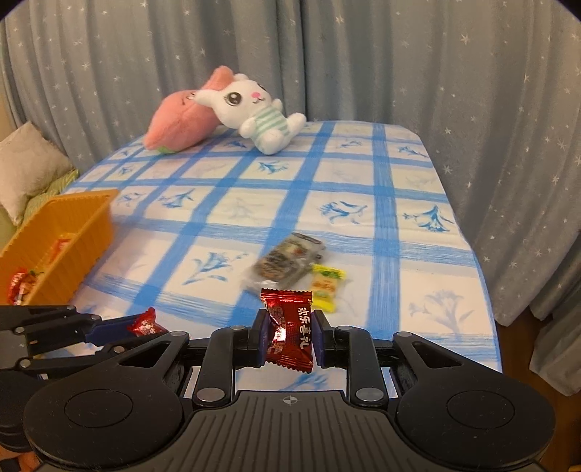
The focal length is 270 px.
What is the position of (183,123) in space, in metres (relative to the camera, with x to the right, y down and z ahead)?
(-0.214, -0.257, 0.474)

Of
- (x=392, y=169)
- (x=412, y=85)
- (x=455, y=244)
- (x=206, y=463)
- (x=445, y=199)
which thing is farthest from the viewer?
(x=412, y=85)

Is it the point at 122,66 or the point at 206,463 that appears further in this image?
the point at 122,66

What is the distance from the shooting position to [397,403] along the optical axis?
53 millimetres

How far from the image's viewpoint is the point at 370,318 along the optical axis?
220 millimetres

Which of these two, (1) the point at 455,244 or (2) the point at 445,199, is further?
(2) the point at 445,199

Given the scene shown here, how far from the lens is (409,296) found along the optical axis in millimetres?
232

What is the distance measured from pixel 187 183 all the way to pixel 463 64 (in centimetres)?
68.7

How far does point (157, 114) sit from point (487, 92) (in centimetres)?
78.3

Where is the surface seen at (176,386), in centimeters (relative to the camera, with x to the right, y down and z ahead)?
(-3.3, 4.0, 6.8)

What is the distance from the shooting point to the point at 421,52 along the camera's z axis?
47.4 centimetres

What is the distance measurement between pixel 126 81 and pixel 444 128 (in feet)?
3.265

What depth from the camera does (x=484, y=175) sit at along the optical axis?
64.1 cm

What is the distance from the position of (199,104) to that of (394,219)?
1.293 ft

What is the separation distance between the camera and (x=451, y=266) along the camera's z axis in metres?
0.250

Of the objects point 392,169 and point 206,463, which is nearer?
point 206,463

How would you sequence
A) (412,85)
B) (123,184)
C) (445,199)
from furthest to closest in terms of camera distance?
1. (412,85)
2. (123,184)
3. (445,199)

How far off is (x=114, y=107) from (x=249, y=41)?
0.594 m

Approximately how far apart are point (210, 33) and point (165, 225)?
632mm

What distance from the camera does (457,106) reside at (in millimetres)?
524

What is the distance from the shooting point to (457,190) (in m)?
0.670

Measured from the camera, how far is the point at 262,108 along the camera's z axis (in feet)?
1.413

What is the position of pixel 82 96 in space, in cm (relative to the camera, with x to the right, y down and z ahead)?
(-79.1, -59.3, 67.8)
